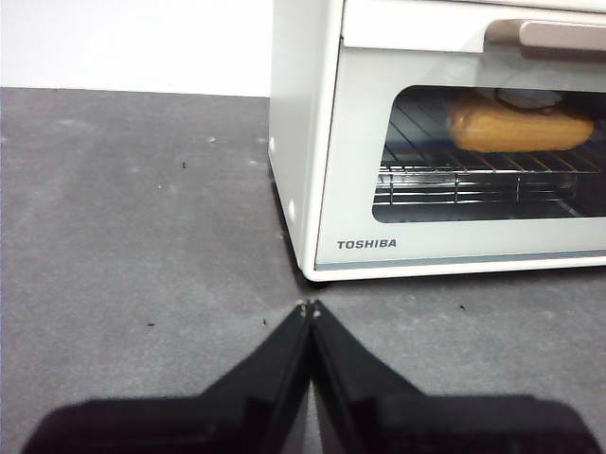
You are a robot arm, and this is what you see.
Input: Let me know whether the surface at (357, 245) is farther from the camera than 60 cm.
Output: No
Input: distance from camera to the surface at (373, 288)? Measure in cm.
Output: About 33.0 cm
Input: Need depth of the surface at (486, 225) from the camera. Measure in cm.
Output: About 29.4 cm
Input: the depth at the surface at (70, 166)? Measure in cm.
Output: About 45.1 cm
